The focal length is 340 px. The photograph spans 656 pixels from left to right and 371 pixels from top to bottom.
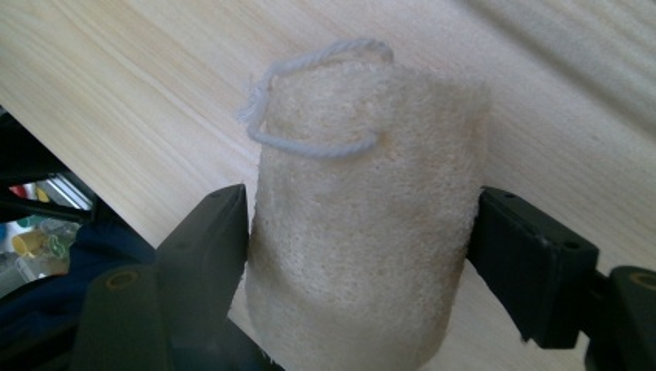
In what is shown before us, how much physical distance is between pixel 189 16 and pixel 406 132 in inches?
4.96

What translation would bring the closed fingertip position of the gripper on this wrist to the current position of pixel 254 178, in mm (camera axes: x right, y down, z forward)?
(-42, -10, 43)

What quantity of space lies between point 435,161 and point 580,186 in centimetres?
7.1

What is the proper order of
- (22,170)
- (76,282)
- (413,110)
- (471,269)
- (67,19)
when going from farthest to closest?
(22,170)
(76,282)
(67,19)
(471,269)
(413,110)

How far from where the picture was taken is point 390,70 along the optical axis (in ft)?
0.218

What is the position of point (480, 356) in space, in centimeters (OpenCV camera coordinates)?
(6.3, 7.0, 13.7)

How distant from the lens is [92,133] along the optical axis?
188mm

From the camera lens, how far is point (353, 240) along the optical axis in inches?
2.88

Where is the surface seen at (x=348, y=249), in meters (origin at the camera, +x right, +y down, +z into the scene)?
(0.005, 0.014, 0.074)

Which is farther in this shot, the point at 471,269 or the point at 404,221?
the point at 471,269

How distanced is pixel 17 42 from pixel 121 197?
4.18 inches

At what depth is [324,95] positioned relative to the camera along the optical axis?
69 mm

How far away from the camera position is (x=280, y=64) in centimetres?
12.7

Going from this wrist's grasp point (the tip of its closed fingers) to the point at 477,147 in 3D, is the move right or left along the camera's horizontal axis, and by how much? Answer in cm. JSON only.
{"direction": "right", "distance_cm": 2.5}

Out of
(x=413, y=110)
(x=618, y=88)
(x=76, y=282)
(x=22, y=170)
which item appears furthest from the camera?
(x=22, y=170)

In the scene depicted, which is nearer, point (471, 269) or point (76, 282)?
point (471, 269)

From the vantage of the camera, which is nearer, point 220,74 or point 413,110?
point 413,110

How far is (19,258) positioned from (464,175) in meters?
1.797

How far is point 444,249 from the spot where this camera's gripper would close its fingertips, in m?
0.040

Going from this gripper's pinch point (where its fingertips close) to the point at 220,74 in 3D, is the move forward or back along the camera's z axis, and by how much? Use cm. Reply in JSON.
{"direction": "forward", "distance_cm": 3.6}

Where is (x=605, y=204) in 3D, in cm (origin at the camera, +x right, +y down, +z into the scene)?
(9.0, 0.6, 10.8)

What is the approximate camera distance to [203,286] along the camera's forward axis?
2.64 inches

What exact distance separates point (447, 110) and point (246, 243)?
63 millimetres

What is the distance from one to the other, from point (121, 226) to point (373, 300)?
0.295 m

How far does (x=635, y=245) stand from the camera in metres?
0.107

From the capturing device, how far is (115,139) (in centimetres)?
18.3

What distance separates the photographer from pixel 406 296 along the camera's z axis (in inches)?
3.02
